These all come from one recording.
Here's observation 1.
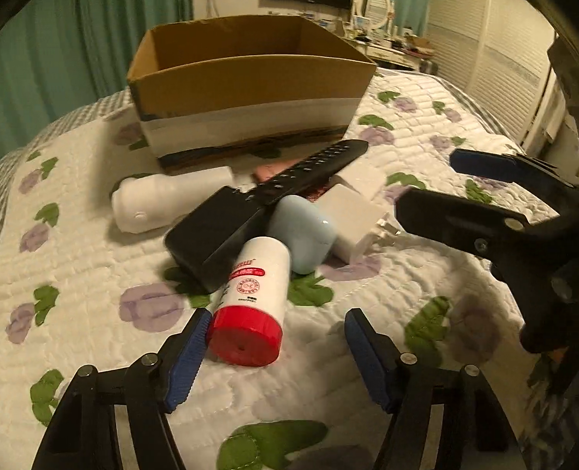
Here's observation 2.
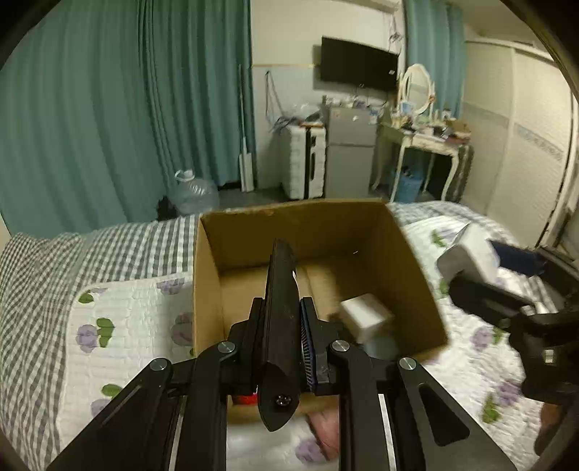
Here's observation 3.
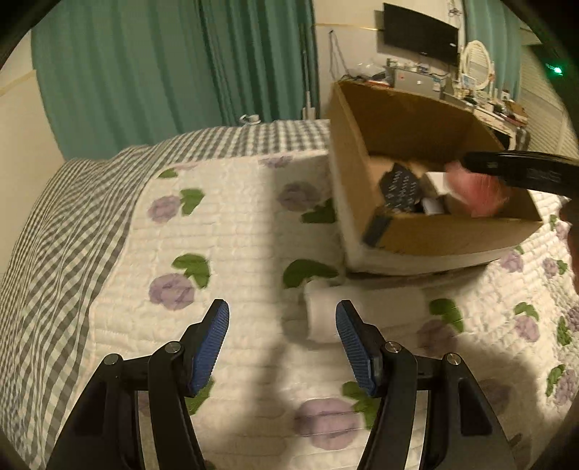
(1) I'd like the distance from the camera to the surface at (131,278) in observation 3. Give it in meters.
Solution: 0.190 m
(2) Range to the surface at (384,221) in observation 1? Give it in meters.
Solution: 0.172 m
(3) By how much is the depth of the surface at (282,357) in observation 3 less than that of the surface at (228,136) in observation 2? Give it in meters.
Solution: 1.625 m
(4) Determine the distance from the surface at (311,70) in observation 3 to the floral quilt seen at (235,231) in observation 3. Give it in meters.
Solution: 1.951 m
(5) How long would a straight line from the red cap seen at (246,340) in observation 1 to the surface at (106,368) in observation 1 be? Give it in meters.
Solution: 0.095 m
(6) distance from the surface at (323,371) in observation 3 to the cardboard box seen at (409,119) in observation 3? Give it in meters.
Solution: 0.300 m
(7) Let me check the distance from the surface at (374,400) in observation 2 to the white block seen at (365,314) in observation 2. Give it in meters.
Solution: 0.198 m
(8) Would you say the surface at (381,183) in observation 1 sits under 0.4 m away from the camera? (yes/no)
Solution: yes
